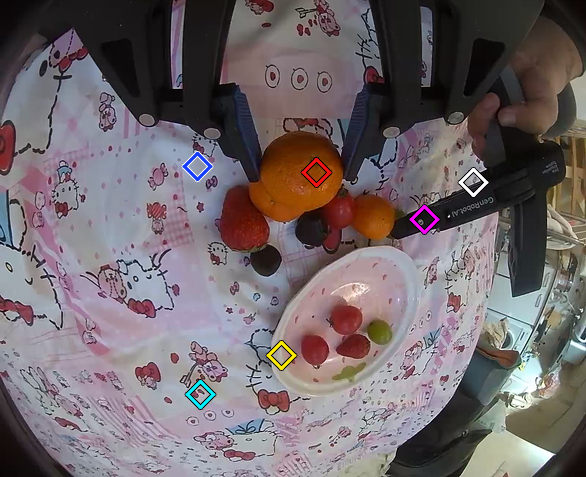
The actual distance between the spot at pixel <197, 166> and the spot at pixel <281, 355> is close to 18 cm.
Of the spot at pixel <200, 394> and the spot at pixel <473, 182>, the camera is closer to the spot at pixel <200, 394>.
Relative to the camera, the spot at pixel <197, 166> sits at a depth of 14 cm.
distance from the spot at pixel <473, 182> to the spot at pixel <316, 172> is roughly 31 cm
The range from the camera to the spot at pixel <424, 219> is 17 cm.
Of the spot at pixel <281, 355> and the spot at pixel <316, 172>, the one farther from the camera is the spot at pixel <281, 355>.
